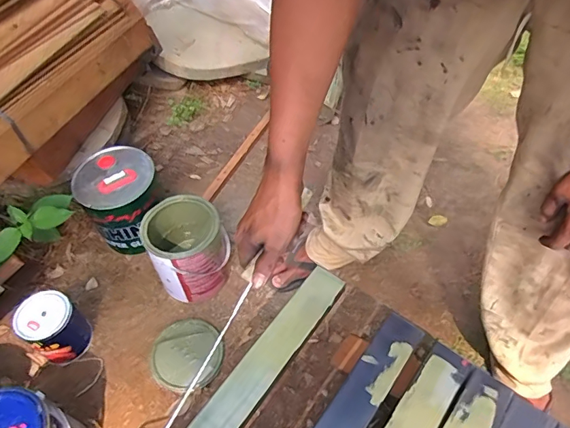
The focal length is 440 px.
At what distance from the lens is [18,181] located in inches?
42.63

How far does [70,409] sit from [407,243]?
2.720 feet

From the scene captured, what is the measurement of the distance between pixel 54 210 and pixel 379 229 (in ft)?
2.33

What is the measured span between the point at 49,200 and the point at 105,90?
320mm

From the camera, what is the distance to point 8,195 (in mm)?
1091

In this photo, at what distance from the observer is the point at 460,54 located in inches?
21.83

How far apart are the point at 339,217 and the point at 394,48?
440 mm

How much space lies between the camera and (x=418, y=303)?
1006 mm

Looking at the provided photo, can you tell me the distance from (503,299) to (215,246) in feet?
1.84

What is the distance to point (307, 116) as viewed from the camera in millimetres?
479

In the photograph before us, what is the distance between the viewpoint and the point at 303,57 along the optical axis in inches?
17.92

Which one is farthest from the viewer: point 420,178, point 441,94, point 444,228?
point 444,228

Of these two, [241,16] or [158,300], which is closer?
[158,300]

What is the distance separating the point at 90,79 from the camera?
40.99 inches

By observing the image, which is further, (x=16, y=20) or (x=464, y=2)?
(x=16, y=20)

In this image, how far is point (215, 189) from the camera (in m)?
1.23

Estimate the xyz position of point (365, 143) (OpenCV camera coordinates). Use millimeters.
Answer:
(128, -112, 703)

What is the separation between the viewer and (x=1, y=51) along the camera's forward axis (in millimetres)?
967

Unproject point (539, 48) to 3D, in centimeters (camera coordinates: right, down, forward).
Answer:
(29.4, -19.2, 51.4)

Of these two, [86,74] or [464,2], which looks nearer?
[464,2]

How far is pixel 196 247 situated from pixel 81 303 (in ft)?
1.18

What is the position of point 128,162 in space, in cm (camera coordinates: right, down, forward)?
(-36.9, -12.1, 104.8)

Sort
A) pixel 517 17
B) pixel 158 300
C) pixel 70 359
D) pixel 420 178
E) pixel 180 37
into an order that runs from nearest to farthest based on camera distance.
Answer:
1. pixel 517 17
2. pixel 420 178
3. pixel 70 359
4. pixel 158 300
5. pixel 180 37
